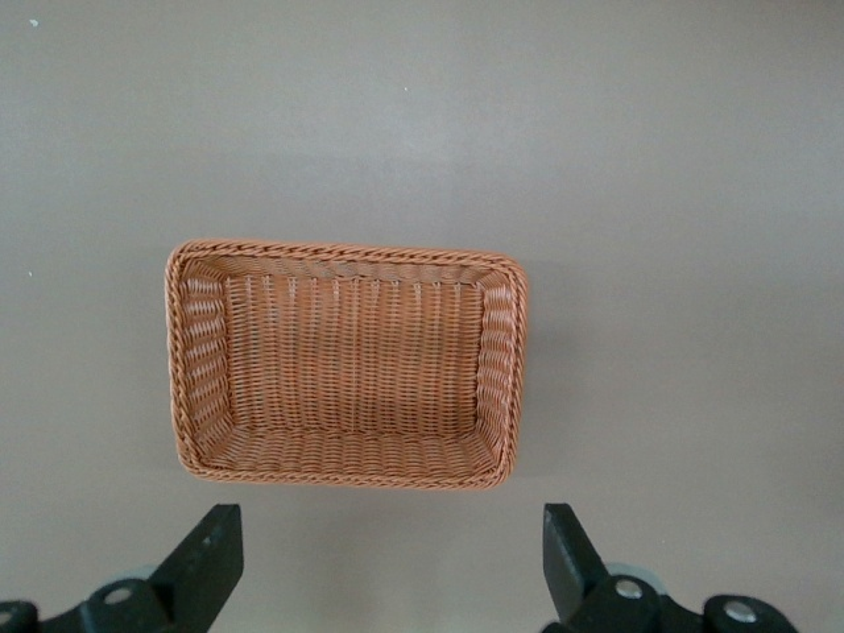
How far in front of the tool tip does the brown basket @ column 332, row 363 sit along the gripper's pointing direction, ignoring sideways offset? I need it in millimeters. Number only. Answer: 382
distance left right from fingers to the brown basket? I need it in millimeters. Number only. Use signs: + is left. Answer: +90
